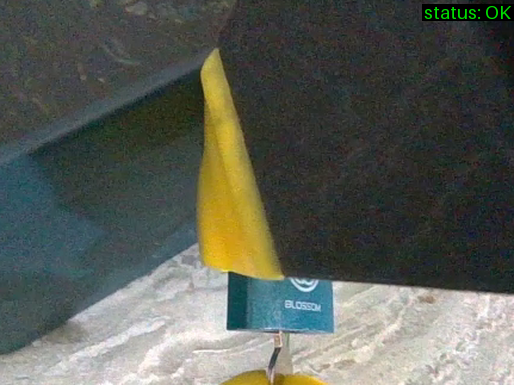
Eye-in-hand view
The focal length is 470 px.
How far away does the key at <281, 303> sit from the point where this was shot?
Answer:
About 83 mm.
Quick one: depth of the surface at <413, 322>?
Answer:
About 130 mm.
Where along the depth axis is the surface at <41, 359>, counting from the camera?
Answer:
About 121 mm.
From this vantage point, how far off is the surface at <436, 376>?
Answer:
About 124 mm.
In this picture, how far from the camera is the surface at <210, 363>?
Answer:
About 123 mm.
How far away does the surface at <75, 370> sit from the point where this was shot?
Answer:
About 120 mm.
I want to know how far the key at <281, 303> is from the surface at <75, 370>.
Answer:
About 69 mm.
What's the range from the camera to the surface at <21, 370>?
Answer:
About 119 mm.
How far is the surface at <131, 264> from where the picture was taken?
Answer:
About 118 mm.
